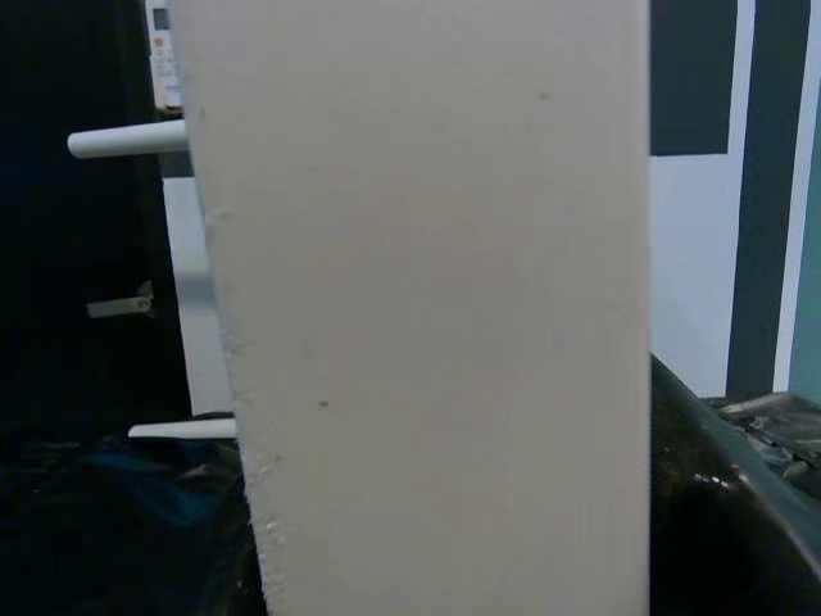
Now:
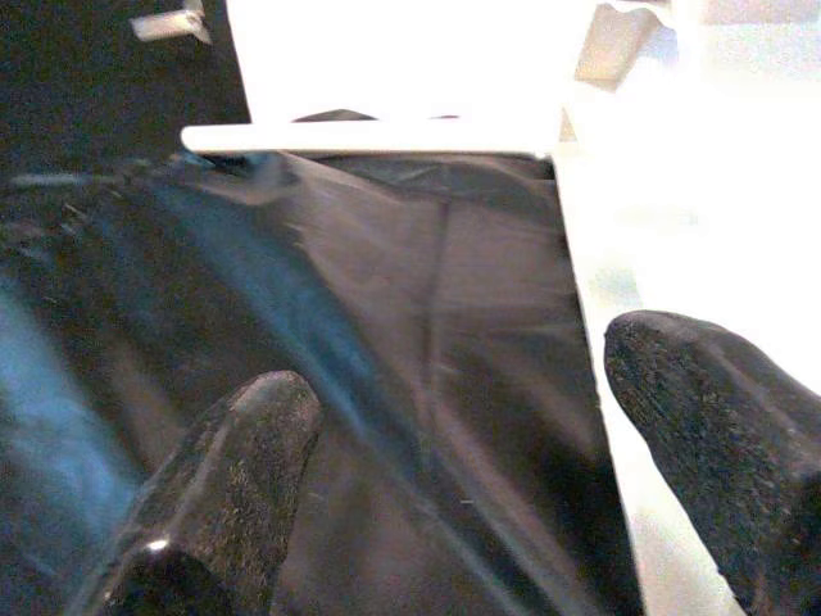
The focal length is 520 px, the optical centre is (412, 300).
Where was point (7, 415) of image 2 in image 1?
out of view
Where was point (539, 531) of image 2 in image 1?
out of view
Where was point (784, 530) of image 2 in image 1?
on the gripper
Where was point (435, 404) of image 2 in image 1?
out of view
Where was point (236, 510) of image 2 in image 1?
on the gripper
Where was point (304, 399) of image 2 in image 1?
on the gripper
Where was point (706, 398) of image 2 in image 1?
on the gripper
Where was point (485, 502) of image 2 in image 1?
out of view
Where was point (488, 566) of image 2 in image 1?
out of view
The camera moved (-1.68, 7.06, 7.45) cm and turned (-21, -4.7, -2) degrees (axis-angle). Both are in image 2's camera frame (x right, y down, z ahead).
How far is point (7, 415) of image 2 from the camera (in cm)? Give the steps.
Match in image 1: out of view, so can't triangulate
Depth by eye: about 22.1 cm
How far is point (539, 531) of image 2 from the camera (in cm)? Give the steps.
Match in image 1: out of view, so can't triangulate
Depth by eye: about 17.1 cm
